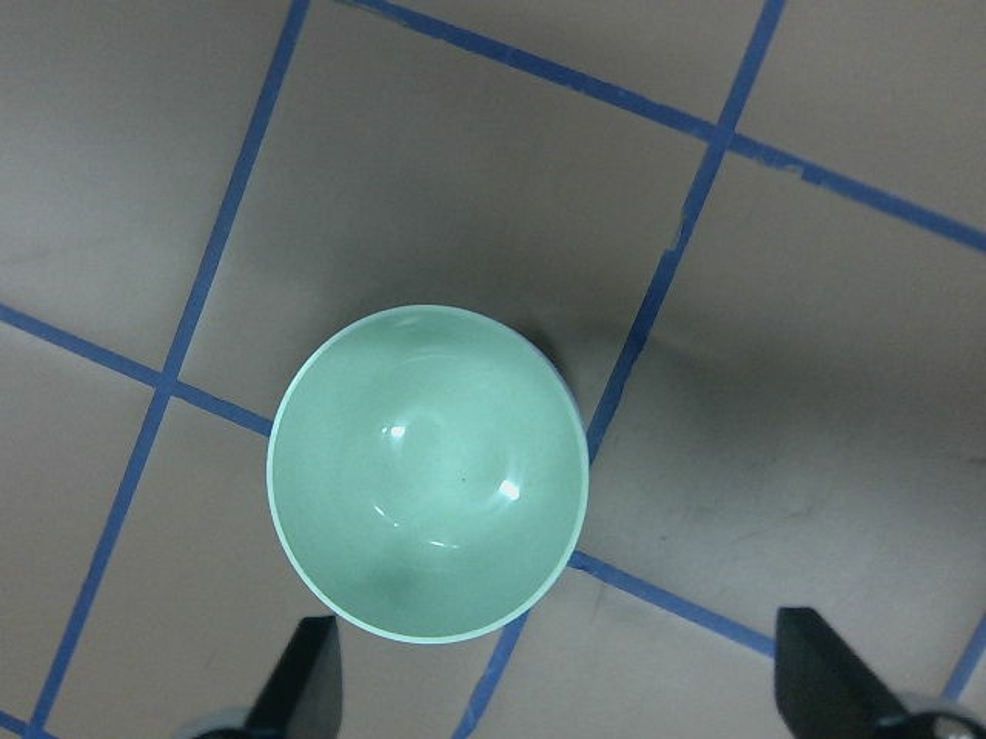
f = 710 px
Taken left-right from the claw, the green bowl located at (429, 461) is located 5 cm left.
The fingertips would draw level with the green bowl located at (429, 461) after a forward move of 23 cm.
